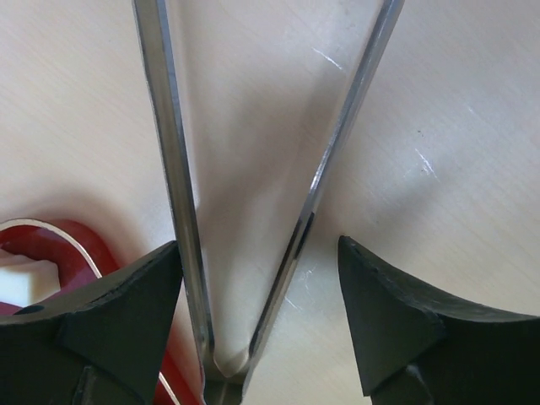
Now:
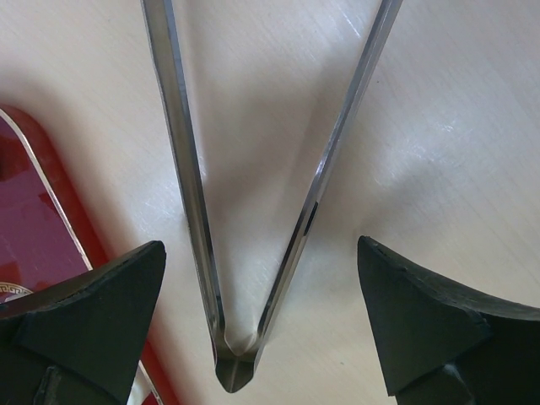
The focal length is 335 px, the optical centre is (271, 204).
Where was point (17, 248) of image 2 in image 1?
hidden
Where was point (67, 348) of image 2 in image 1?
on the gripper
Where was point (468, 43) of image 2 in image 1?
[512, 126]
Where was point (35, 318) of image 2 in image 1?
on the gripper
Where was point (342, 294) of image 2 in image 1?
hidden
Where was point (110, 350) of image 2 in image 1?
on the gripper
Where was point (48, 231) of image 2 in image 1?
hidden
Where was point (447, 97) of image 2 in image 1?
[495, 177]
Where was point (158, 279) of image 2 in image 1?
on the gripper
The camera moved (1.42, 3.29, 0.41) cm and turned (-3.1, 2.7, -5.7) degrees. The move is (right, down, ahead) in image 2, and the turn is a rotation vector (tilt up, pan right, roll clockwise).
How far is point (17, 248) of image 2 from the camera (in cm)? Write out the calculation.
Same point in image 1: hidden, so can't triangulate
Depth: about 17.5 cm
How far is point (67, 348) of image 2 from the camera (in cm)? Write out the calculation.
Same point in image 1: it moves with the camera, so can't triangulate
Depth: about 8.0 cm
